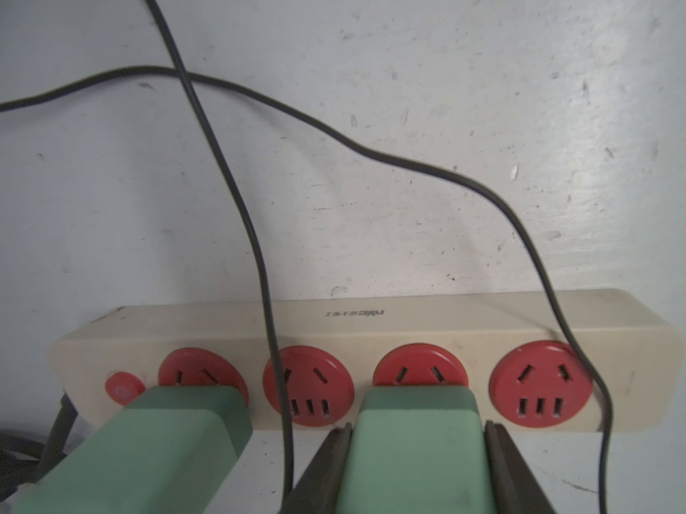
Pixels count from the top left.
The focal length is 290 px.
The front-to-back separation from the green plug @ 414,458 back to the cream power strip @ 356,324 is 3.4 cm.
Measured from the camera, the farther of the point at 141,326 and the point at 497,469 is the point at 141,326.
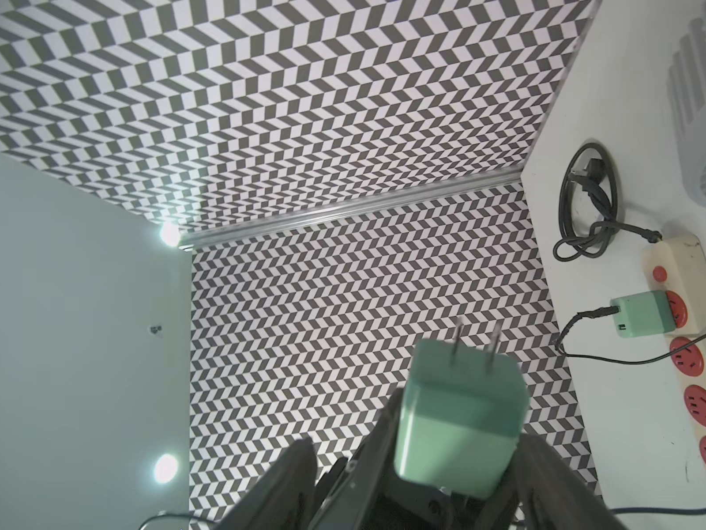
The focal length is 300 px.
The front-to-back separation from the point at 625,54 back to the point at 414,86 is 18.1 cm.
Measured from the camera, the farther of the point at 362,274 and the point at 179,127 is the point at 362,274.
